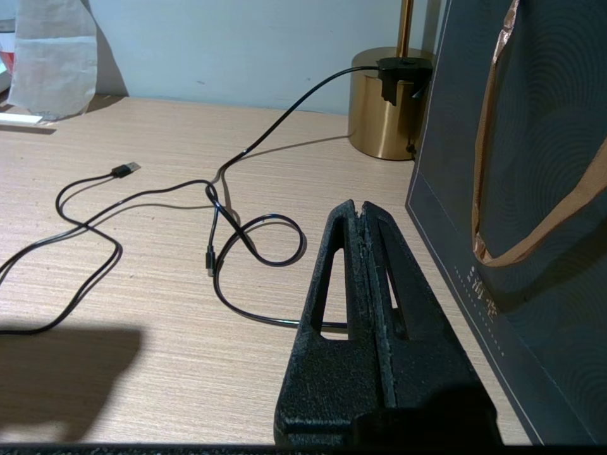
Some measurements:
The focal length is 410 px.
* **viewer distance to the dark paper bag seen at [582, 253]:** 0.219 m
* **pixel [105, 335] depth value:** 0.348 m
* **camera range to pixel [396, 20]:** 0.553 m
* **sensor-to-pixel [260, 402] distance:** 0.300 m
